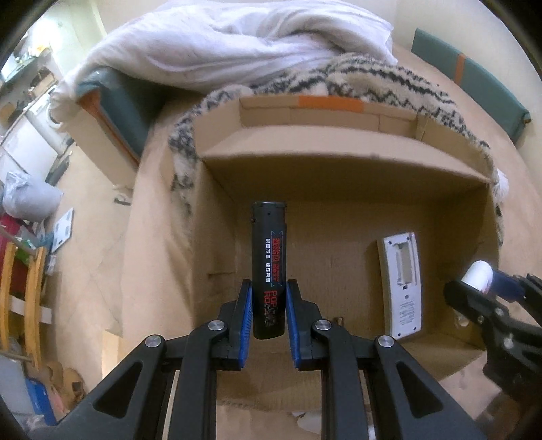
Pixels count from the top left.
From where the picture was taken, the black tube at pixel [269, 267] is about 110 millimeters away.
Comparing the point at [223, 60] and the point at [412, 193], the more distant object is the point at [223, 60].
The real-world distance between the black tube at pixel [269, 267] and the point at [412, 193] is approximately 184 millimeters.
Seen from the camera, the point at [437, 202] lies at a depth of 204 millimeters.
